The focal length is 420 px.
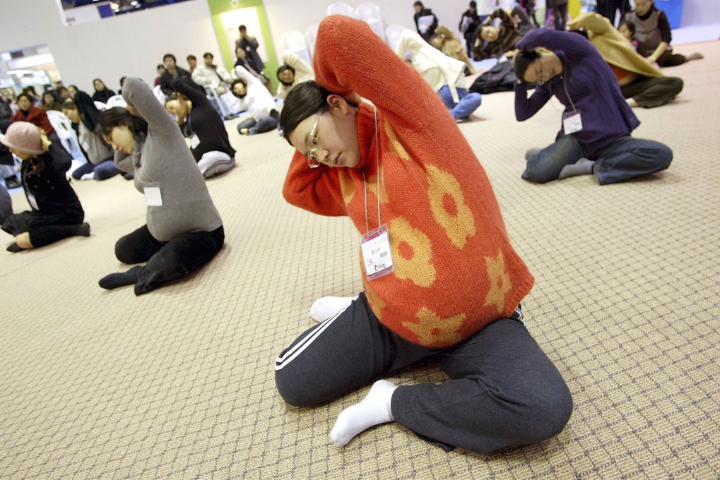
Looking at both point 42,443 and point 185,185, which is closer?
point 42,443

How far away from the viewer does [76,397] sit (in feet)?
4.22

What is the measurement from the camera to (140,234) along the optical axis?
2.08m

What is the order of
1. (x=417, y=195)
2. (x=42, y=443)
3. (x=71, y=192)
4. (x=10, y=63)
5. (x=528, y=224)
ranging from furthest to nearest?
(x=10, y=63), (x=71, y=192), (x=528, y=224), (x=42, y=443), (x=417, y=195)

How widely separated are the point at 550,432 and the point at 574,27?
2735 mm

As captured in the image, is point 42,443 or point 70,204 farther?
point 70,204

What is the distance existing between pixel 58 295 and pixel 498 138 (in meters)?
2.70

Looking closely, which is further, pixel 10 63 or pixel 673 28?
pixel 10 63

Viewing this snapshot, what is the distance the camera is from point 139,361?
139 centimetres

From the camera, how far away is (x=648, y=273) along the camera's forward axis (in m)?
1.25

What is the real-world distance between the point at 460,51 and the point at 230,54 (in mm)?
4985

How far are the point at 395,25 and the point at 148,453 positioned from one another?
334 inches

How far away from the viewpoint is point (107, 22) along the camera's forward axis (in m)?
7.98

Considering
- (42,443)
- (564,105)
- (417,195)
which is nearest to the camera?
(417,195)

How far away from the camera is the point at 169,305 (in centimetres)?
169

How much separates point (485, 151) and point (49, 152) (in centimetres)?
262

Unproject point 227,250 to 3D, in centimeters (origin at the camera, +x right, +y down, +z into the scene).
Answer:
(-65, 5, 205)

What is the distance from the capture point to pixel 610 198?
1738 millimetres

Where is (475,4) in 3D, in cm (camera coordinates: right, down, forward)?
(205, -416, 743)

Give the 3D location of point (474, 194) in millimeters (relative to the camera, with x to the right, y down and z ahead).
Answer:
(219, -87, 807)

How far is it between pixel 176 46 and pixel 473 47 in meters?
5.61

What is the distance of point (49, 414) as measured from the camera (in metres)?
1.24

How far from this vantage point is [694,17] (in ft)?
15.4
